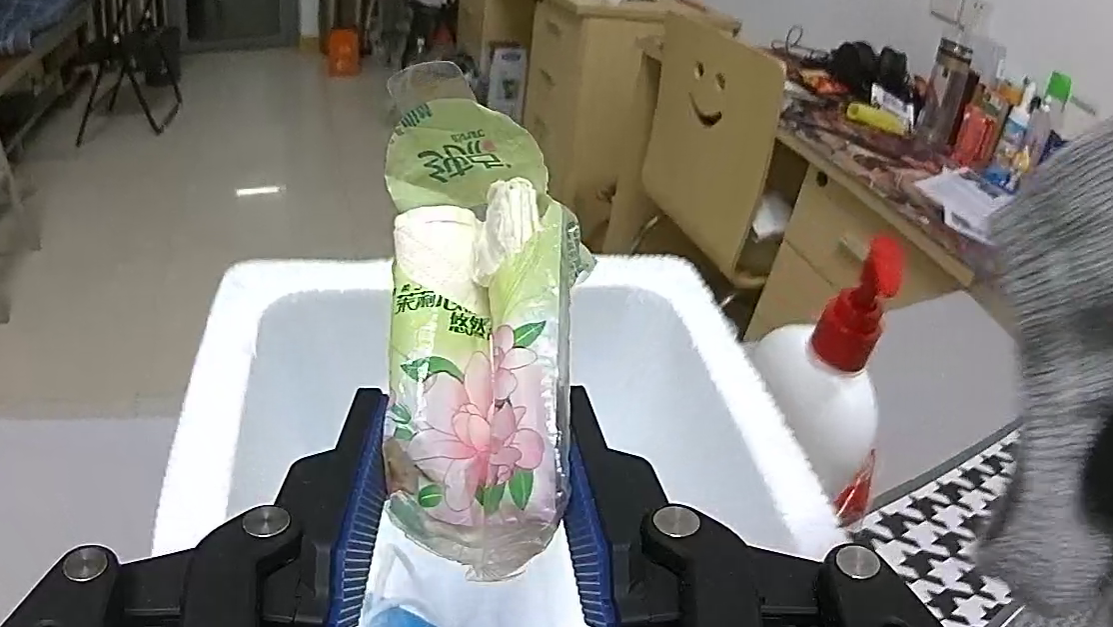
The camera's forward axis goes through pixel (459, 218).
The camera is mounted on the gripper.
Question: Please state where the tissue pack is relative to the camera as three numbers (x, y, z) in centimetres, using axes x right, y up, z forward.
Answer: (0.2, -1.9, 10.8)

